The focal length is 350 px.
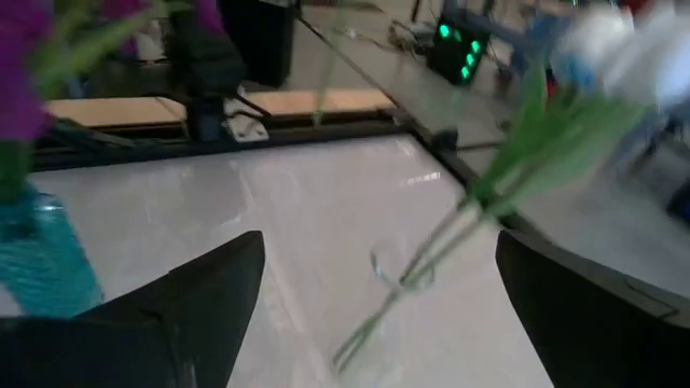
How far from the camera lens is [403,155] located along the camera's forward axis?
619mm

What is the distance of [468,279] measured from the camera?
0.426 m

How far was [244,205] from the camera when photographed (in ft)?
1.503

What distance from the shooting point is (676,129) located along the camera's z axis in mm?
2328

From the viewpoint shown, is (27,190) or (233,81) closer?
(27,190)

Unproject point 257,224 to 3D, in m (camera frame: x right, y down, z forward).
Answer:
(-0.106, 0.042, 0.435)

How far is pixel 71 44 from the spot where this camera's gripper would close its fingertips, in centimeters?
19.6

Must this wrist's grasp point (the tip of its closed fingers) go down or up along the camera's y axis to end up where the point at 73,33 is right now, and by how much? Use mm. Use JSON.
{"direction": "up", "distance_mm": 101}

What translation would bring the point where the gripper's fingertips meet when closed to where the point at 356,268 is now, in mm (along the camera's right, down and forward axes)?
(5, 72, 299)

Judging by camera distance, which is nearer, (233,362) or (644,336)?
(644,336)

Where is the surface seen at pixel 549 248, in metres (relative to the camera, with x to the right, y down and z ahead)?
(0.054, 0.015, 0.090)

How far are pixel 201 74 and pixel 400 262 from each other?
33.9 centimetres

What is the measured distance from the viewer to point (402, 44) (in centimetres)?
391.1

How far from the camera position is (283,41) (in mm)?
2438

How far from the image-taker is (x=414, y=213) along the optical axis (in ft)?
1.651

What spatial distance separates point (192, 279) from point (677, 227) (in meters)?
2.917

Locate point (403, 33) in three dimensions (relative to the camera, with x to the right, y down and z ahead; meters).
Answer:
(0.701, -1.804, 4.005)

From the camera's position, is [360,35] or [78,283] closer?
[78,283]

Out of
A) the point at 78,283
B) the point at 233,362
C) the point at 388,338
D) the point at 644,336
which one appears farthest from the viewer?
the point at 388,338

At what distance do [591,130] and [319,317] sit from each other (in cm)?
28.0

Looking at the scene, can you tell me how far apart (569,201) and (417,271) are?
7.093ft

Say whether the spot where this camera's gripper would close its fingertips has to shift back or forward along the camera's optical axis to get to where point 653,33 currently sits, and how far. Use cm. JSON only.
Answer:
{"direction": "forward", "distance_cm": 6.1}

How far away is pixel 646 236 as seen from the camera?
6.569 feet

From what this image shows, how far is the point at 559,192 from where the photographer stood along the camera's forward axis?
2197mm

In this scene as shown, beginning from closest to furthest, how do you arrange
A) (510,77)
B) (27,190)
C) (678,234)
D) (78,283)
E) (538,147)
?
(538,147)
(27,190)
(78,283)
(678,234)
(510,77)

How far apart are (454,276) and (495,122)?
2766mm

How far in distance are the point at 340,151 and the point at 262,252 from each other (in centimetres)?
49.1
